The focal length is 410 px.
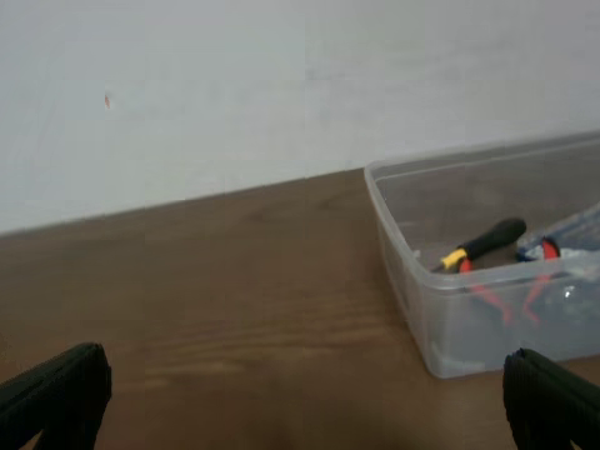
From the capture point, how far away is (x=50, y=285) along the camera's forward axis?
47.6cm

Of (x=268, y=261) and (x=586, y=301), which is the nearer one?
(x=586, y=301)

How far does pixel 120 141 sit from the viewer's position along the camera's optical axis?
576 mm

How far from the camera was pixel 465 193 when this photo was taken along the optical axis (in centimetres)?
38.8

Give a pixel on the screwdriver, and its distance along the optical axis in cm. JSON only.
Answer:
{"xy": [486, 241], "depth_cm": 38.2}

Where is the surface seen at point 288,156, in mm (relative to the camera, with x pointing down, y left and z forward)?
(-100, 17, 601)

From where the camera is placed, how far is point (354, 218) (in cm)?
49.6

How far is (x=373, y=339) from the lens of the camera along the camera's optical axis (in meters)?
0.33

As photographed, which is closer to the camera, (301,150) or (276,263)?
(276,263)

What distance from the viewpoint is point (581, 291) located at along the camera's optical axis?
22.4cm

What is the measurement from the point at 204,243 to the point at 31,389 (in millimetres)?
439

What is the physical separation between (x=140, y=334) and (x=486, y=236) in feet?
1.11

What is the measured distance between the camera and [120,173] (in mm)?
597

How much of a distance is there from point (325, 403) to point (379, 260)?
170mm

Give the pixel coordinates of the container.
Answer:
(406, 294)

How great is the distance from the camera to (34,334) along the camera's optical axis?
1.320ft

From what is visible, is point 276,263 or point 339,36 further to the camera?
point 339,36

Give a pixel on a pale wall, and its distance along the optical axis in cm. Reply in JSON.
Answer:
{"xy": [155, 86], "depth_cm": 54.5}

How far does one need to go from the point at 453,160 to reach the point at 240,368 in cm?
26.0

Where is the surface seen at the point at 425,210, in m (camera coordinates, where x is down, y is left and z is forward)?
(-0.014, -0.124, 0.397)
